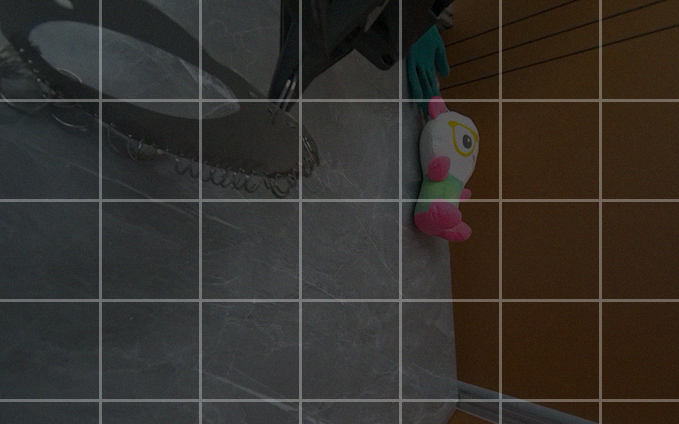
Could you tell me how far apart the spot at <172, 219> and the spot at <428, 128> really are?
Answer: 37.9cm
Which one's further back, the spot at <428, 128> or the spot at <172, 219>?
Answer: The spot at <428, 128>
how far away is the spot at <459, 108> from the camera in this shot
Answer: 66.5cm
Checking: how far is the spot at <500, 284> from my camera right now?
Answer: 64.4cm
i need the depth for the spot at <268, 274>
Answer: 33.3cm
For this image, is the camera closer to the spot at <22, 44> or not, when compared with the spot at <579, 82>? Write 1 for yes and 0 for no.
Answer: 1
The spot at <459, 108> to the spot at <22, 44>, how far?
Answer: 62.8cm
